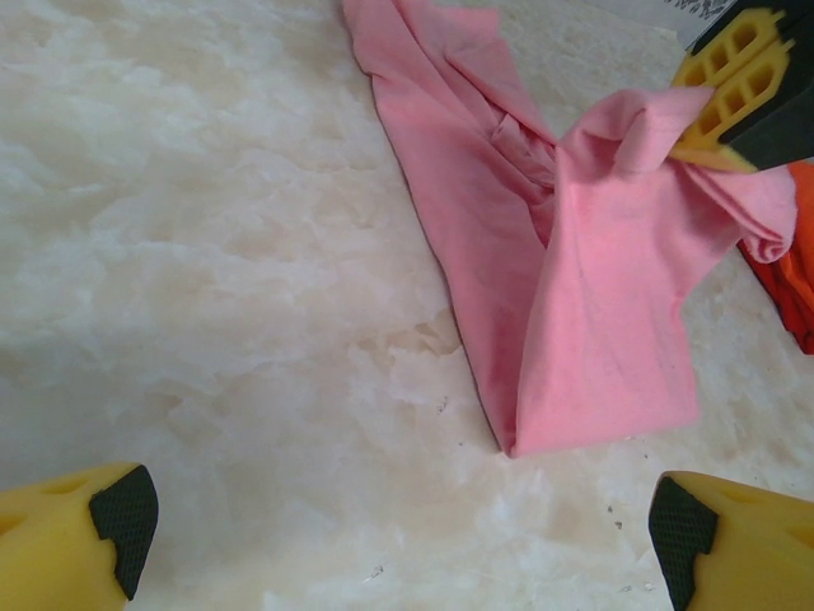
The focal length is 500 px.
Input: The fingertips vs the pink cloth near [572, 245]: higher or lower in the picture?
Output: The fingertips are lower in the picture.
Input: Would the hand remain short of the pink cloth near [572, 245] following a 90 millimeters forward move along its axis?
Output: yes
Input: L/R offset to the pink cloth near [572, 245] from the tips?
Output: Approximately 0.078 meters right.
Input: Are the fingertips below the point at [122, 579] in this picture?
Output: No.
